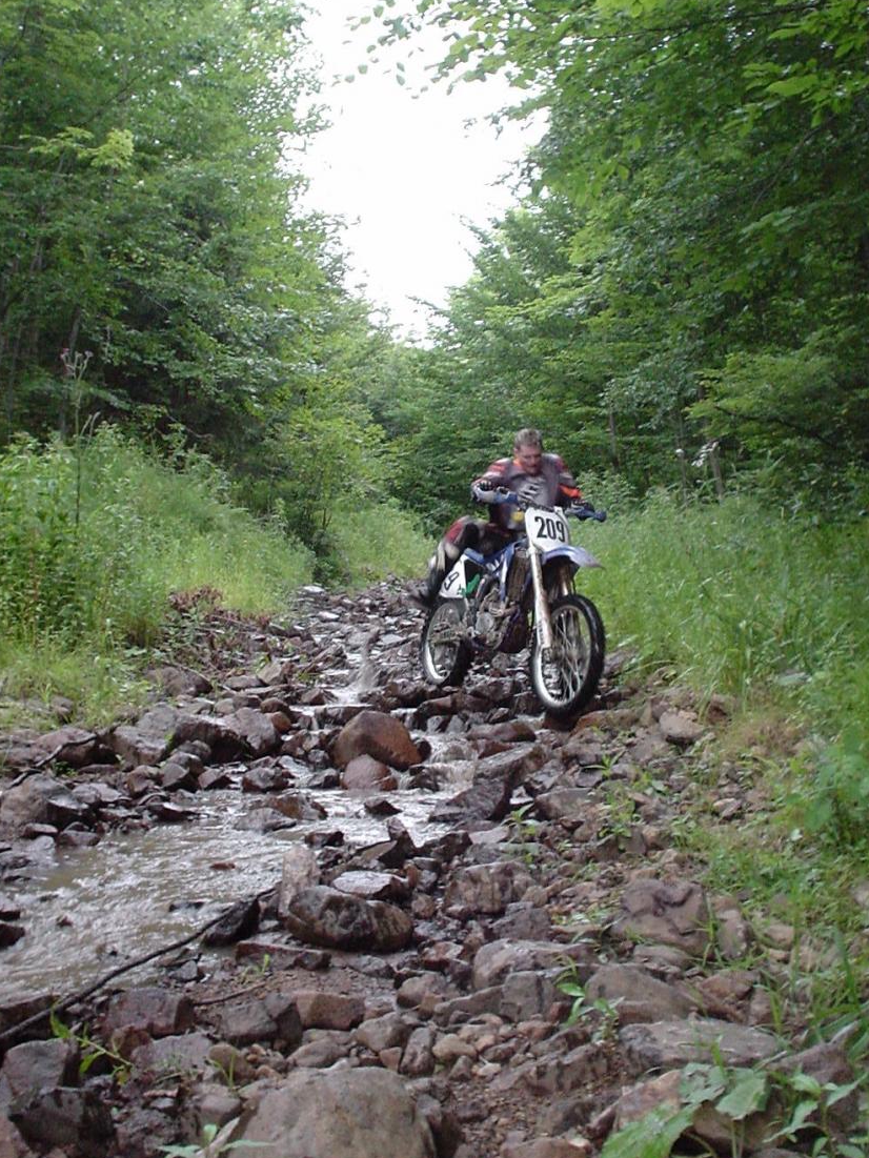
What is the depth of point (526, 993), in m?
2.740
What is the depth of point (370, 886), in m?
3.609
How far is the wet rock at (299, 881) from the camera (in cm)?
368.0
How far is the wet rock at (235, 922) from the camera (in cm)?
335.2
